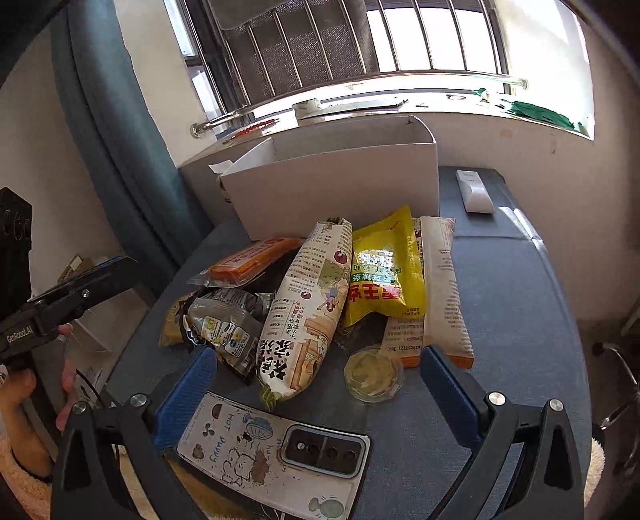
Tell me the distance from the viewpoint to pixel [485, 325]. Tell me briefly.
183 millimetres.
Tell me the distance from the viewpoint to the phone at [272, 452]. Tell me briefly.
149 millimetres.
Tell me the distance from the viewpoint to the tall cream bag at [308, 308]. Tell me briefly.
175 millimetres.
Tell me the distance from the viewpoint to pixel [149, 247]. Tell me briefly.
691 millimetres.
Tell me the distance from the viewpoint to pixel [388, 135]. Tell me briefly.
378 millimetres.
Tell me the distance from the viewpoint to pixel [260, 175]. Tell me briefly.
292 millimetres.
depth from camera for pixel [377, 95]
Answer in a sentence.
Its depth is about 755 millimetres.
Can you tell how far pixel [445, 90] is from the camera? Answer in a sentence.
I'd estimate 662 millimetres.
